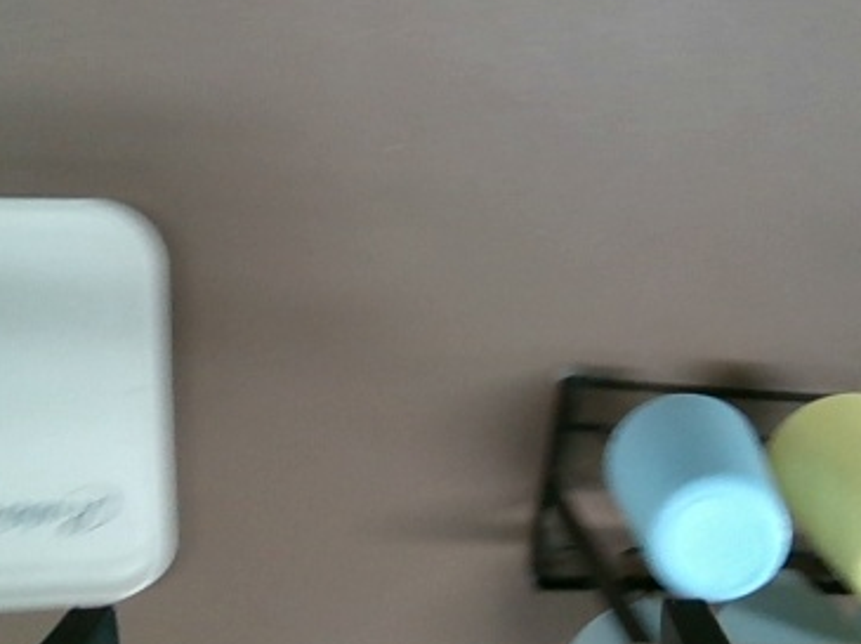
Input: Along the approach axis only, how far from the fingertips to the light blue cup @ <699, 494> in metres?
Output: 0.212
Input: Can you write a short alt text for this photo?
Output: A blurry view of a brownish surface with a white rounded object on the left and colored cups in a black rack on the right.
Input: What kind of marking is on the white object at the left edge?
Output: Faint grey scribble-like marks
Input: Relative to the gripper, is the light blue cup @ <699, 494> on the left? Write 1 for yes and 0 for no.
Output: 0
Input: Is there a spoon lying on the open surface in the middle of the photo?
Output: No, the middle of the surface is empty.
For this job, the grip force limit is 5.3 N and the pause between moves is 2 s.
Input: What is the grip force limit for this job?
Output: The grip force limit is 5.3 N.
